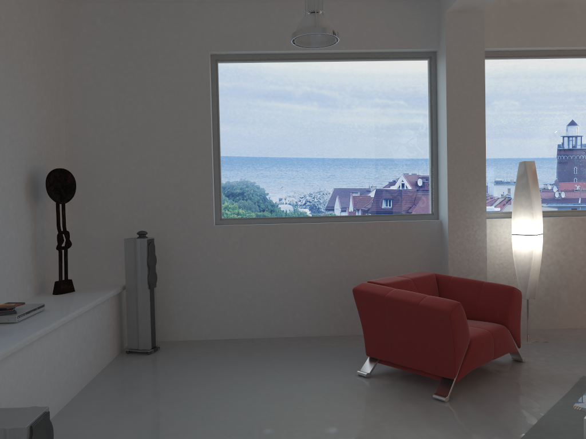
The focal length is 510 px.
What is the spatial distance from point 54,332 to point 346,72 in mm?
3761

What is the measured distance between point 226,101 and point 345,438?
3622 mm

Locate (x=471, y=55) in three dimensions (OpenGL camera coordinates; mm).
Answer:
(1809, 1664, -5133)

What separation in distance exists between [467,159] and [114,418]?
3973 millimetres

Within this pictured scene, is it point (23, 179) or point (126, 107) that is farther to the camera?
point (126, 107)

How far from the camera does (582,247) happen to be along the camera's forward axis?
544 cm

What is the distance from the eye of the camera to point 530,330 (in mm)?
5409

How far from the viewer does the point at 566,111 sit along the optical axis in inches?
217

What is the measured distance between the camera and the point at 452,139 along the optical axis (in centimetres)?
516

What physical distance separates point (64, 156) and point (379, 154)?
328cm

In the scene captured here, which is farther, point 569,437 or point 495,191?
point 495,191

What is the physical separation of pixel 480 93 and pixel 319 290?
8.56 feet

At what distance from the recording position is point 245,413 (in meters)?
3.44

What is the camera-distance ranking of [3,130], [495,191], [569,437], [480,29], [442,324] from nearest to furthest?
[569,437]
[442,324]
[3,130]
[480,29]
[495,191]

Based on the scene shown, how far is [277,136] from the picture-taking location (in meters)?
5.42

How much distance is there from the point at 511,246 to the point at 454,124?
1.46 meters

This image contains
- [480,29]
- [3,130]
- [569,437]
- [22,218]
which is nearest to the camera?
[569,437]

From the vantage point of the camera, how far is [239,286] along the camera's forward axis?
5.33m

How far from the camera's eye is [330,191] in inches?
215

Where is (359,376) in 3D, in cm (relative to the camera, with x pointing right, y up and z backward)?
(53, -128, -411)

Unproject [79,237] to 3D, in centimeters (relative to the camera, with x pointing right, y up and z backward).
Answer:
(-221, -19, -526)

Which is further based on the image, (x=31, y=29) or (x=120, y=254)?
(x=120, y=254)

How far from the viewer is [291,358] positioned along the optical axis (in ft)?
15.2
